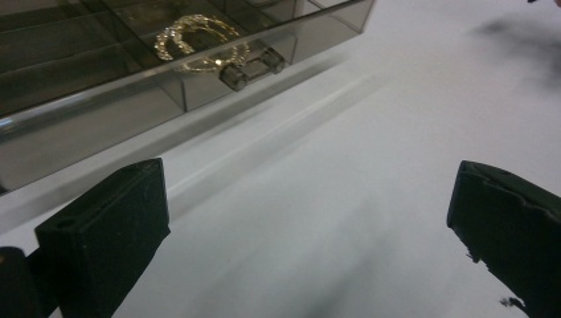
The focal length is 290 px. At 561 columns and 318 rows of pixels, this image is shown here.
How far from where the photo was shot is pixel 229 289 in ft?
0.40

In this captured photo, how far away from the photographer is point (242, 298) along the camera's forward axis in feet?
0.40

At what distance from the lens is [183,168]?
158 millimetres

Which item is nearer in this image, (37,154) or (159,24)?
(37,154)

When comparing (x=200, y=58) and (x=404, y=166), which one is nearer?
(x=200, y=58)

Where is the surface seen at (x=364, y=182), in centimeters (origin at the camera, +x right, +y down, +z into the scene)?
(4.9, 1.3, 16.8)

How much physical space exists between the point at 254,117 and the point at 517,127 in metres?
0.20

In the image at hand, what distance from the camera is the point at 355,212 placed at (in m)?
0.15

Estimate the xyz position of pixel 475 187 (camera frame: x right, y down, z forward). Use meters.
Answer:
(0.051, 0.007, 0.075)

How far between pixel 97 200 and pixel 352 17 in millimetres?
181

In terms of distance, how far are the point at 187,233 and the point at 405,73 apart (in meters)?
0.22

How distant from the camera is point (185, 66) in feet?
0.40

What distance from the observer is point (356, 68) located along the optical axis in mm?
243

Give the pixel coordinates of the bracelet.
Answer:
(199, 40)

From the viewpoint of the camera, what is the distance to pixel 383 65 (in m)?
0.25

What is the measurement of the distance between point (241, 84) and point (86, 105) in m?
0.07

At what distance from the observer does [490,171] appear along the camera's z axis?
0.244 ft

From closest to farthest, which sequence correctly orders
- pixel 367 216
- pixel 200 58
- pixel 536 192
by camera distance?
pixel 536 192
pixel 200 58
pixel 367 216
